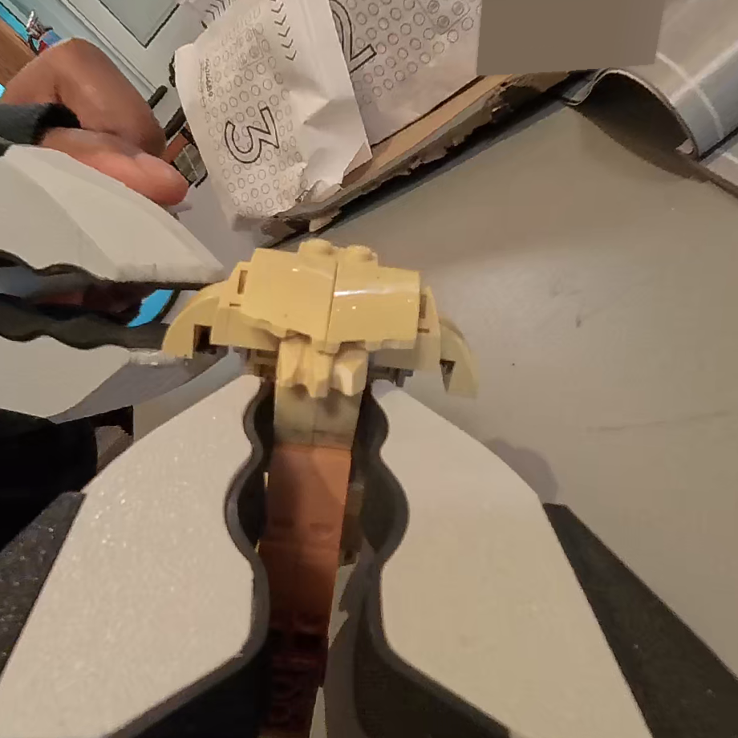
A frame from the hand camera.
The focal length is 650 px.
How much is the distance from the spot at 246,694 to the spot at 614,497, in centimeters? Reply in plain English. From the spot at 246,694 to the spot at 614,497 it is 12.7 cm.
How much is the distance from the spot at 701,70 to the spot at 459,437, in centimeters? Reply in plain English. From the spot at 701,70 to the spot at 459,437 it is 15.5 cm.
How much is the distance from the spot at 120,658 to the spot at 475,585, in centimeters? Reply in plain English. From the spot at 120,658 to the spot at 475,585 it is 4.3 cm.
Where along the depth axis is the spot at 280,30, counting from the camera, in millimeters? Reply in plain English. The spot at 280,30 appears at a camera distance of 380 mm.
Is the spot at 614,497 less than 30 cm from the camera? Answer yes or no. yes
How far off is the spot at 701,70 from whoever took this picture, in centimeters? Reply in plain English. From the lens, the spot at 701,70 is about 20.4 cm away.
